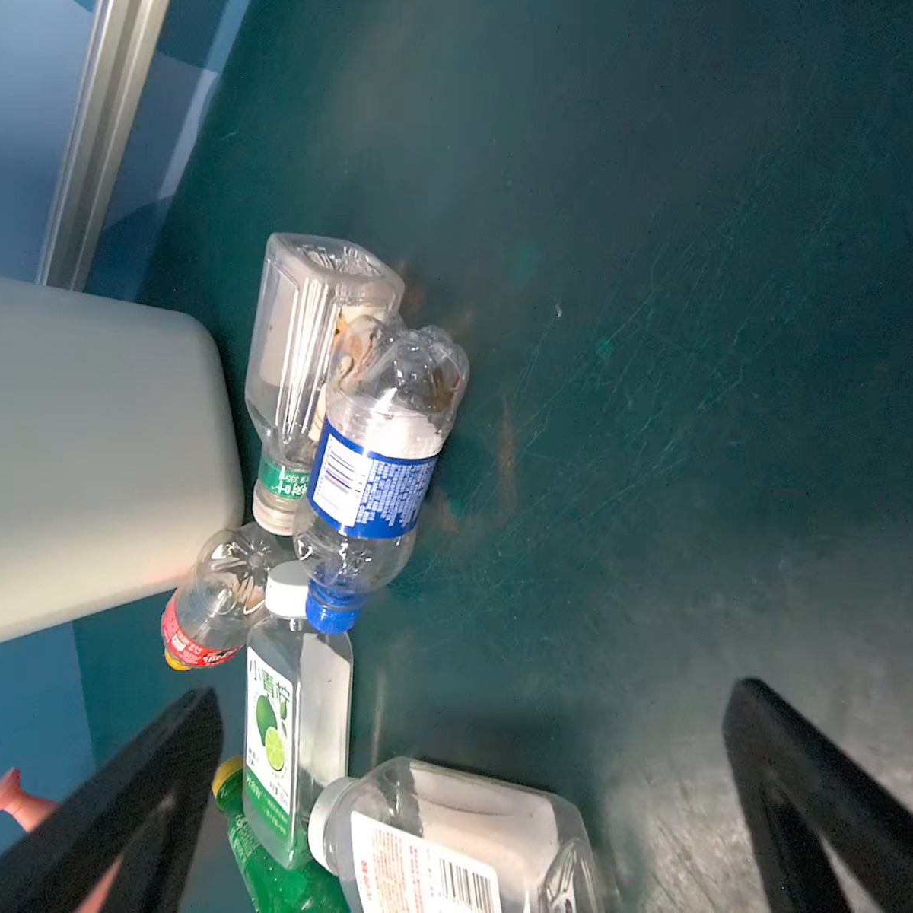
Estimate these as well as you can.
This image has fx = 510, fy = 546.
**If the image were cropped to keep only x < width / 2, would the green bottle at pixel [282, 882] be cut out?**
no

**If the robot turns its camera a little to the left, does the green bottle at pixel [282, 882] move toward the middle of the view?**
yes

